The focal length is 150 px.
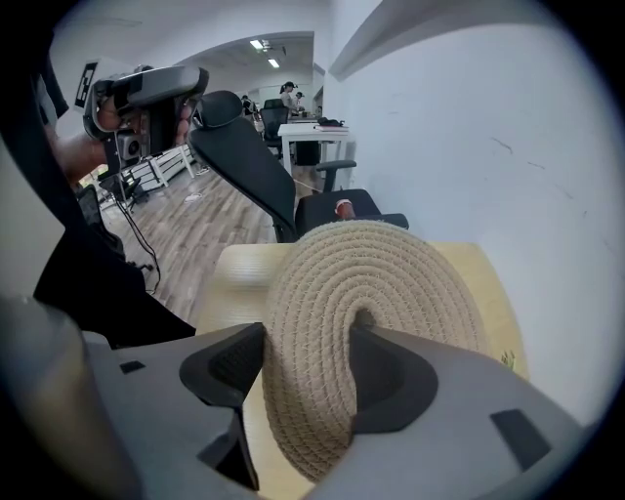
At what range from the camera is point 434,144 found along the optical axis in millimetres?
371

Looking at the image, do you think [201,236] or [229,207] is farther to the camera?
[229,207]

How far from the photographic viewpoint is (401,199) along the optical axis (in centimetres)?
63.9

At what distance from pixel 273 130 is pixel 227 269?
268.4cm

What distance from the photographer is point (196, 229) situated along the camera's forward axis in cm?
136.1

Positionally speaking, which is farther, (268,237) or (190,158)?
(190,158)

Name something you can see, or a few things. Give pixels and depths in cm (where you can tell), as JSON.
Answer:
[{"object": "round woven rope lid", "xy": [382, 273]}, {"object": "light wooden table", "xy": [229, 268], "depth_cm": 23.8}]

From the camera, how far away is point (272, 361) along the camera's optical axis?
8.6 centimetres

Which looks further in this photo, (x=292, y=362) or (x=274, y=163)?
(x=274, y=163)

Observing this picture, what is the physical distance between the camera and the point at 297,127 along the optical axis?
1092mm

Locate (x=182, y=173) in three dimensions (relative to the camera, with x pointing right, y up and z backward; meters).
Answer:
(-2.960, 1.756, -2.507)

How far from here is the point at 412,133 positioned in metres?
0.460

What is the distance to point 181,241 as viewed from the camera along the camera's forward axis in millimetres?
1259

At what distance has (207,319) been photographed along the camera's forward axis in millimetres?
183

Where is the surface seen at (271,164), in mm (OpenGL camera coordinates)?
(-185, 393, -612)

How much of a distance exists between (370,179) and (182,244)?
5.943ft

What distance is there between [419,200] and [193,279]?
1.549m

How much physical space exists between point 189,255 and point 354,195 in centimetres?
147.8
